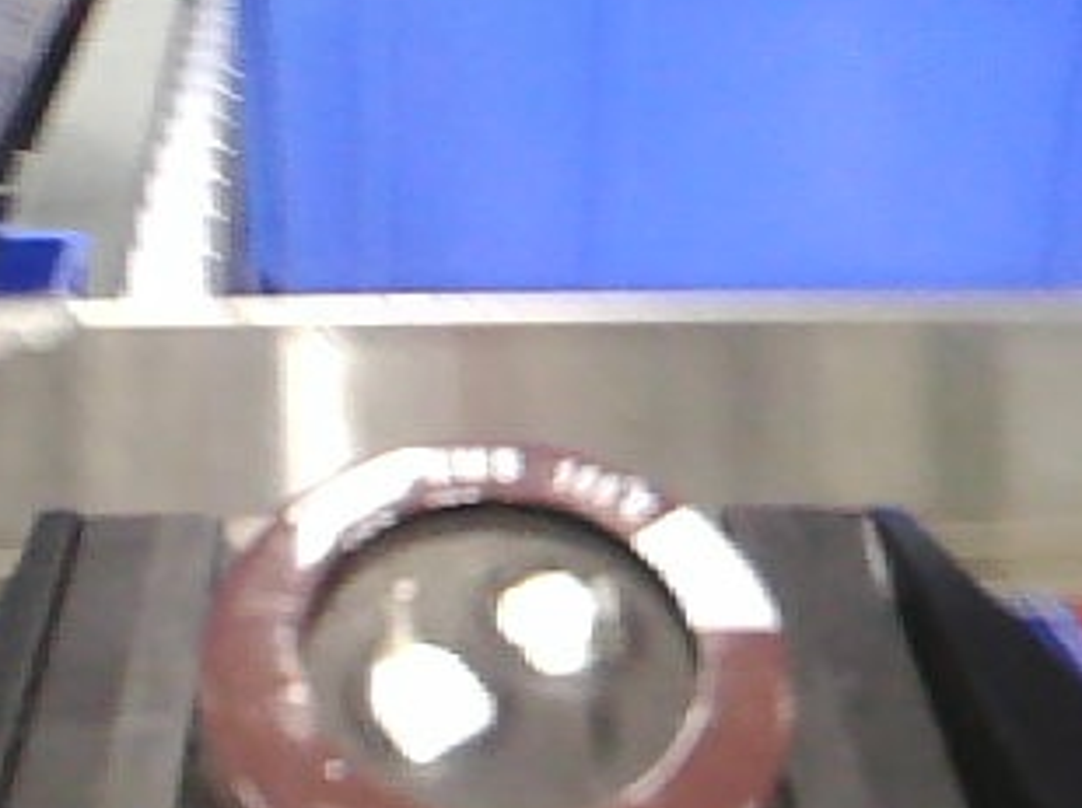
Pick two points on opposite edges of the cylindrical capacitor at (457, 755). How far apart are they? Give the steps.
Actual span ≈ 2.9 cm
Edge pixels: (204, 755), (782, 755)
Span in the image = 782 − 204 = 578 px
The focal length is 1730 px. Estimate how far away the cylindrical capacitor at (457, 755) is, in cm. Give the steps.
Depth = focal length × actual span / span in the image = 1730 × 2.9 / 578 = 8.7 cm
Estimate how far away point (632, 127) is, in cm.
49.6
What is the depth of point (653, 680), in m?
0.09
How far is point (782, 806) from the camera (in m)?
0.09
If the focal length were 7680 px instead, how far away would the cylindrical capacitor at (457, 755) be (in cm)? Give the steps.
Depth = focal length × actual span / span in the image = 7680 × 2.9 / 578 = 38.5 cm
